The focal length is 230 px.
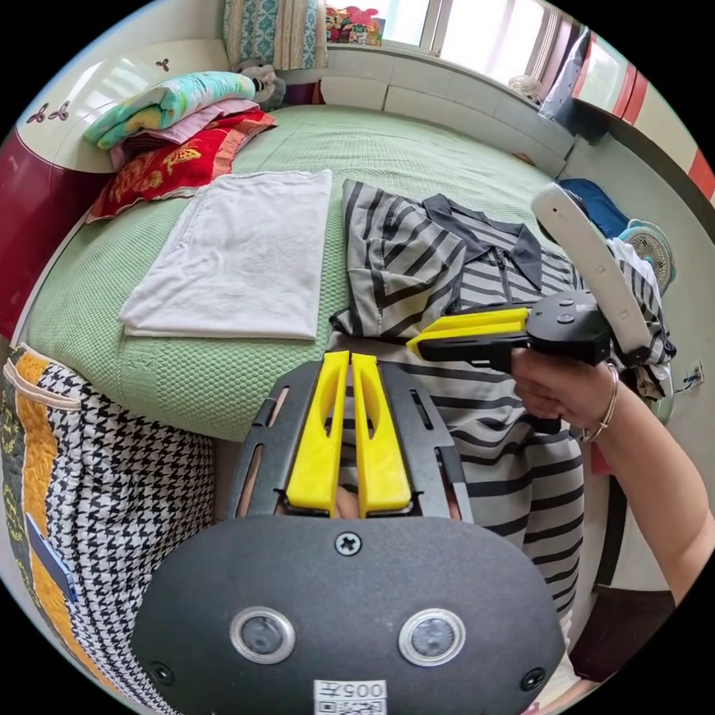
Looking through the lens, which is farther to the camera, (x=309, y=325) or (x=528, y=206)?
(x=528, y=206)

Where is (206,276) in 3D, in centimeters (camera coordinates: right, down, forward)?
(-22.0, -12.1, 28.5)

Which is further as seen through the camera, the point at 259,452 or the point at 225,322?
the point at 225,322

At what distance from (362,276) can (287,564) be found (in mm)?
293

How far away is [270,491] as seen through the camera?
0.198 feet

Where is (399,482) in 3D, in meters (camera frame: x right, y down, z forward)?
(0.013, 0.039, 0.065)

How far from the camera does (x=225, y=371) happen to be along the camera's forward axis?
0.252 meters

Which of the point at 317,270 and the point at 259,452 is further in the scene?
the point at 317,270

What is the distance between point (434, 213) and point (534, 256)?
25.0cm

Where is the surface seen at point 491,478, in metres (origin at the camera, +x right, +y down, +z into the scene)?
(0.138, 0.122, 0.194)

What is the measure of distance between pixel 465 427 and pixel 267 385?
0.774 ft

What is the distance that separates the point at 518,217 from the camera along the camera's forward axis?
0.481 metres

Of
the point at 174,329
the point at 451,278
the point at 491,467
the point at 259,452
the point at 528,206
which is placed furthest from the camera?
the point at 528,206

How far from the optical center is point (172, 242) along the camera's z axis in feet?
0.976

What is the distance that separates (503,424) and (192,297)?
1.451 ft

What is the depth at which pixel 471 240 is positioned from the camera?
0.376 meters

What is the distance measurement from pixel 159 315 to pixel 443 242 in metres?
0.437

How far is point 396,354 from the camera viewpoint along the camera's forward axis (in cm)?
28.2

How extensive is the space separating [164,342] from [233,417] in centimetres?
14.4

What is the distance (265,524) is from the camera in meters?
0.047

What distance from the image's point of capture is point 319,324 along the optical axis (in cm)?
28.7

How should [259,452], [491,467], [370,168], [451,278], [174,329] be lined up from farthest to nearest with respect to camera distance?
[370,168], [451,278], [174,329], [491,467], [259,452]

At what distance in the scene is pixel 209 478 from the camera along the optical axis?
0.515 meters
